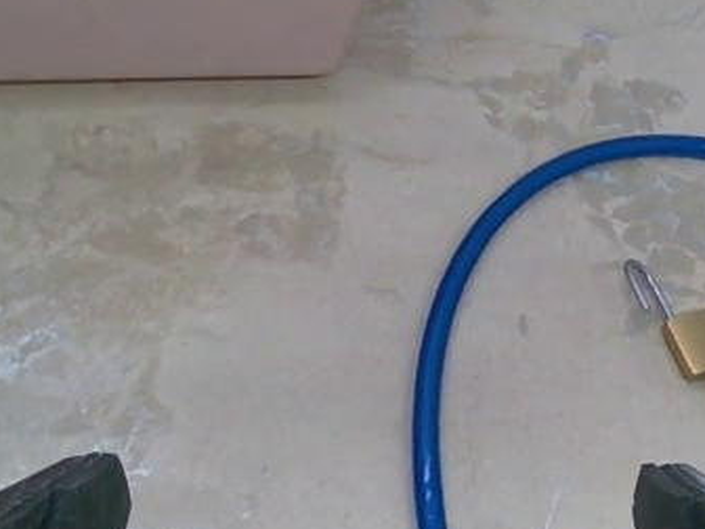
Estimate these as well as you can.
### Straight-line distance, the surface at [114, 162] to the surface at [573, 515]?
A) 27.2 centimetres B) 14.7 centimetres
A

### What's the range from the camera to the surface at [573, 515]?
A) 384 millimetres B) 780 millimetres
A

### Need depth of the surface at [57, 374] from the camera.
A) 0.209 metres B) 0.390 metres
B

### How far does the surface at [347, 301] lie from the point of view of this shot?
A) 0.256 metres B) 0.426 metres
B

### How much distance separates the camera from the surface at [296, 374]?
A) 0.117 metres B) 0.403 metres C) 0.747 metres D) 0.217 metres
B

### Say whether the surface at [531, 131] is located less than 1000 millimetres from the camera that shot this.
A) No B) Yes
B

